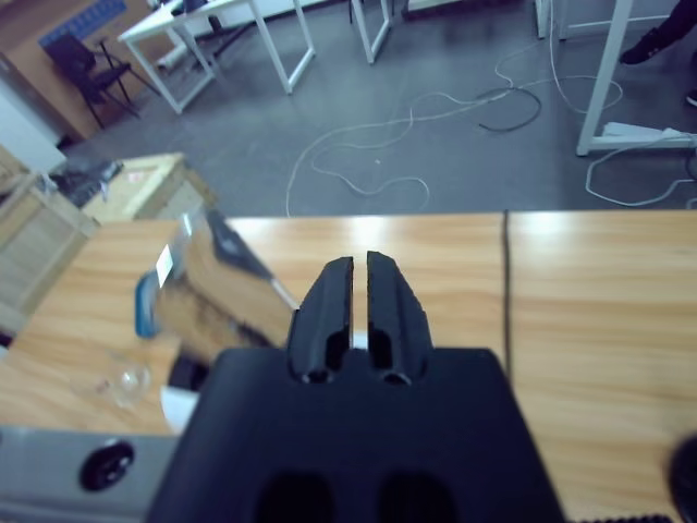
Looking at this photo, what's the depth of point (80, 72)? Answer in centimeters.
314.6 cm
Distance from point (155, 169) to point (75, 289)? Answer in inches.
32.8 in
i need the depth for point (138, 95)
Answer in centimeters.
384.0 cm
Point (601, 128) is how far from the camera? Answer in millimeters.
1608 mm
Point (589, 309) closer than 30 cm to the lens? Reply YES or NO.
NO
